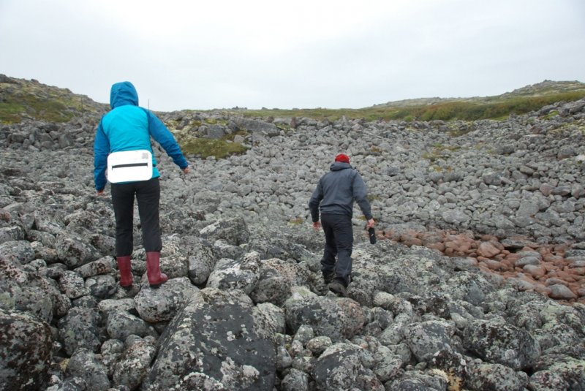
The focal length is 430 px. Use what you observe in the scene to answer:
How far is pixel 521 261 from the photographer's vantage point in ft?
44.5

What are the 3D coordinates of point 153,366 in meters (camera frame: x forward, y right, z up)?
(4.53, -1.45, -1.79)

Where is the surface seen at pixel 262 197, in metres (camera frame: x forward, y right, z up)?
(19.22, -1.35, -0.10)

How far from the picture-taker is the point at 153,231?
244 inches

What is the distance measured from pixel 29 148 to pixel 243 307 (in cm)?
2692

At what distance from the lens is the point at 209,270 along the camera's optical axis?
7.11 metres

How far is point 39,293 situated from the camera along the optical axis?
5152 mm

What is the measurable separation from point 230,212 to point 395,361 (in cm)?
1230

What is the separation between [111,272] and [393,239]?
11044 mm

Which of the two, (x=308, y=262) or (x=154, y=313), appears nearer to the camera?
(x=154, y=313)

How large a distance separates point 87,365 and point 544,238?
15270 mm

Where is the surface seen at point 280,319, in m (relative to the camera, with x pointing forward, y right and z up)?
(6.22, -0.17, -1.77)

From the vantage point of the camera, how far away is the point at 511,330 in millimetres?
6039

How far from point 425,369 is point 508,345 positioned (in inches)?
50.7

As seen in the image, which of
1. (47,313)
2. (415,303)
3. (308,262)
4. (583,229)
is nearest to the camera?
(47,313)

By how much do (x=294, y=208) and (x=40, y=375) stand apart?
14.1 m

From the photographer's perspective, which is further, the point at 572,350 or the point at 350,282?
the point at 350,282

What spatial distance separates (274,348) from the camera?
16.5 ft

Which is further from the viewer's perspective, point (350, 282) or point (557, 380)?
point (350, 282)

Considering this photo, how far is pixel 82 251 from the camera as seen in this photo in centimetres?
669

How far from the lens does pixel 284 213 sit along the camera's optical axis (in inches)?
696

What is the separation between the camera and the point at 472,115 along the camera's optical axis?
125 ft

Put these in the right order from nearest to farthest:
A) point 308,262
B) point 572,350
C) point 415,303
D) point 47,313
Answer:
point 47,313 → point 572,350 → point 415,303 → point 308,262
